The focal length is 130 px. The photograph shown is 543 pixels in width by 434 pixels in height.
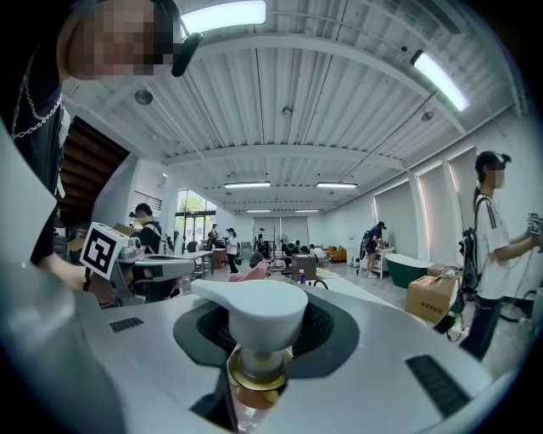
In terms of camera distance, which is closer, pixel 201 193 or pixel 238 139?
pixel 238 139

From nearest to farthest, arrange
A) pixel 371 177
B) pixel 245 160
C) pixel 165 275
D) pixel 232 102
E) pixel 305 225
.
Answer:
pixel 165 275, pixel 232 102, pixel 245 160, pixel 371 177, pixel 305 225

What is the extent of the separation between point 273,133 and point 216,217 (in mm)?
4231

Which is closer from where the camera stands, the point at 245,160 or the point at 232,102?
the point at 232,102

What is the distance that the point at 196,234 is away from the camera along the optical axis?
5.00 metres

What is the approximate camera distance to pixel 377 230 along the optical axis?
2.90 metres

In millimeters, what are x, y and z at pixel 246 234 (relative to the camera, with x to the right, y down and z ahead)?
(-925, 596, 5177)

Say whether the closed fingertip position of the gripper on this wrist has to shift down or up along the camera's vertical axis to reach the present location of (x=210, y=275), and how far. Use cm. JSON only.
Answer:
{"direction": "down", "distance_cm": 171.6}

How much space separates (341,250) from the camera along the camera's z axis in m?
5.21

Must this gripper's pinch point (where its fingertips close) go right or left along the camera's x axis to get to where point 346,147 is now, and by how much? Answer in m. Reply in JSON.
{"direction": "right", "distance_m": 1.524}

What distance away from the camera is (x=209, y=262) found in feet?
13.52

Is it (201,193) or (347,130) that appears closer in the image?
(347,130)

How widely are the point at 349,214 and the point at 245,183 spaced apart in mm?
4389

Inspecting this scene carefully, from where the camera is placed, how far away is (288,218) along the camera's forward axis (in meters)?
5.16

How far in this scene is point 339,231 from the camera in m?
5.22

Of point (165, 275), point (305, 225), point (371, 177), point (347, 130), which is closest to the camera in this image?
point (165, 275)

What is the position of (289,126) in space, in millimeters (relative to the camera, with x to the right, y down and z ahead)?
(320, -1448, 1723)

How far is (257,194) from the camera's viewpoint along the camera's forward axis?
4.48 m

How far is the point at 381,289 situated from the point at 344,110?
3.44m

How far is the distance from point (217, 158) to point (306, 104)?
1.71 metres

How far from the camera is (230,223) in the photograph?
5.30m

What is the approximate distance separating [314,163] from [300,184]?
1.21 m

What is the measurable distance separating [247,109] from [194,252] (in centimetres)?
383.6

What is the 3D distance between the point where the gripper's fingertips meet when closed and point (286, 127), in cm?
224.0

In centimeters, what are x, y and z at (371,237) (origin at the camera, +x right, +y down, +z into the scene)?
(281.4, 49.4, 297.8)

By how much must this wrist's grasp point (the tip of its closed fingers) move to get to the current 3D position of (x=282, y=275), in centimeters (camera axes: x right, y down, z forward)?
(41.6, 168.4, 372.9)

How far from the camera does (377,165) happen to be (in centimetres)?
253.3
